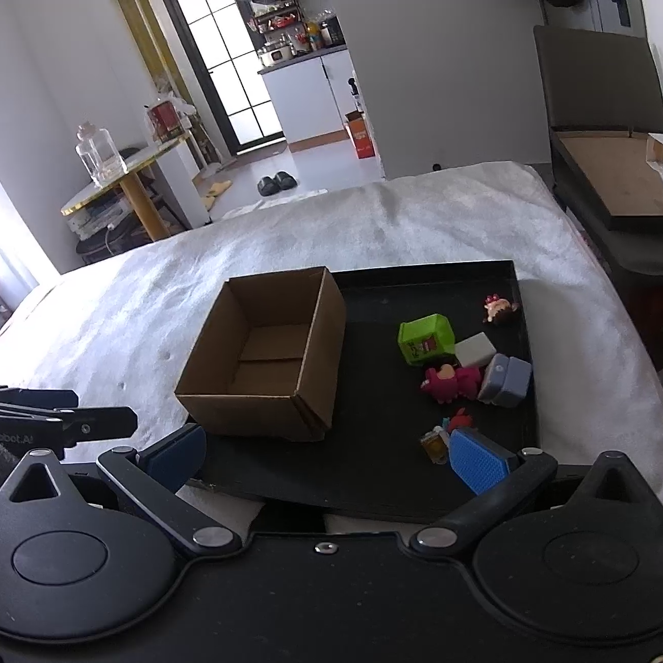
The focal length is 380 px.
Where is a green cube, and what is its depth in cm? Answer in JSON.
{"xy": [425, 339], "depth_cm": 37.9}
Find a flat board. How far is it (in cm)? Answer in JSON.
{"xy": [611, 173], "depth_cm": 53.6}
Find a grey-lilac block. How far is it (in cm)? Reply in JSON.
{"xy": [506, 379], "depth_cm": 33.0}
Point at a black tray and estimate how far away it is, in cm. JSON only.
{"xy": [366, 474], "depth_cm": 34.8}
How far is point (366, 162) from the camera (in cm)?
209.6
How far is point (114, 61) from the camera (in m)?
1.344
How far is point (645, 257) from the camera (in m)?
0.421
